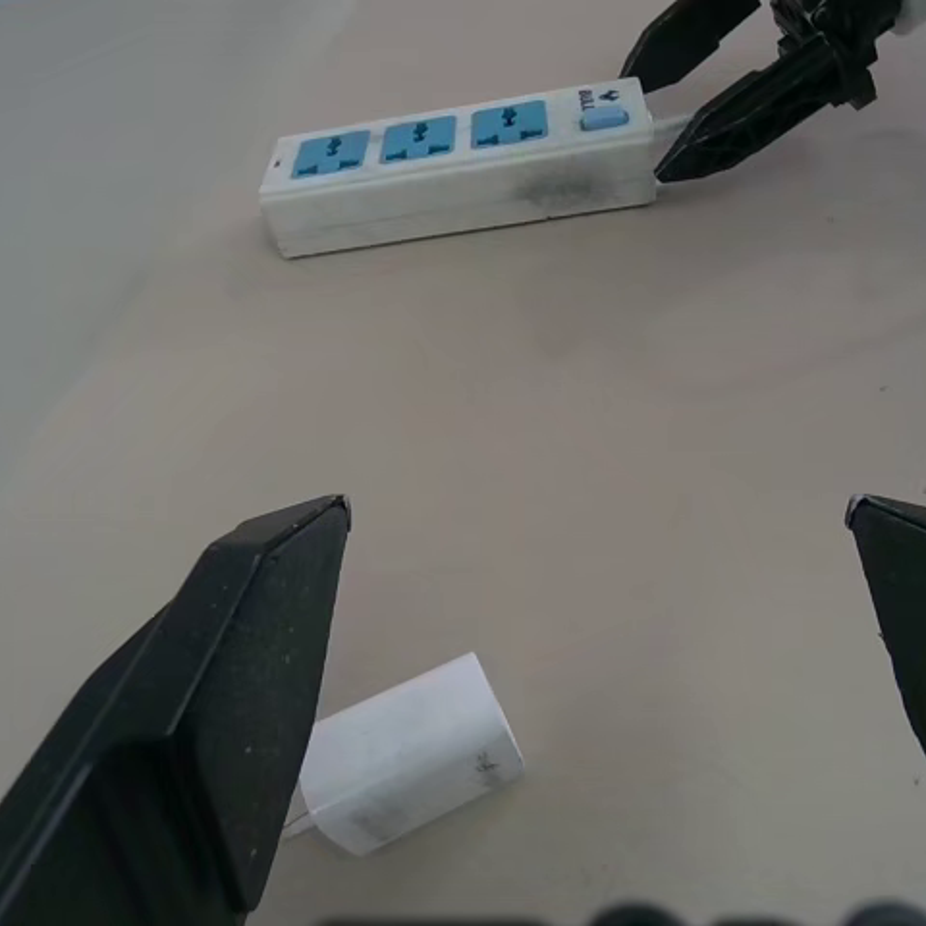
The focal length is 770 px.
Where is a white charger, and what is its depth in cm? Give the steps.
Pixel: (408, 755)
Edge pixels: (303, 806), (502, 712)
Size in pixels = √((502 − 303)² + (806 − 712)²) = 220 px
Real size ≈ 4.7 cm
Depth = focal length × real size ÷ size in pixels = 770 × 4.7 ÷ 220 = 16.4 cm
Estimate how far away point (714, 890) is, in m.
0.173
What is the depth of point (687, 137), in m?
0.295
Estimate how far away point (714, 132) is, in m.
0.289
